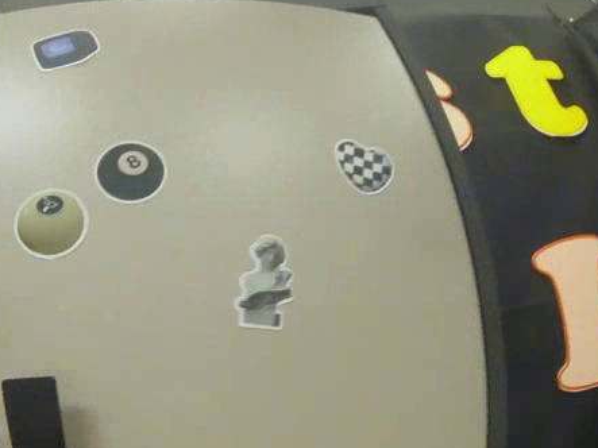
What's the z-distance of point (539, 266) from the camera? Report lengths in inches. 27.1 inches
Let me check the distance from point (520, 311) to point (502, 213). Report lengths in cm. 19.0 centimeters
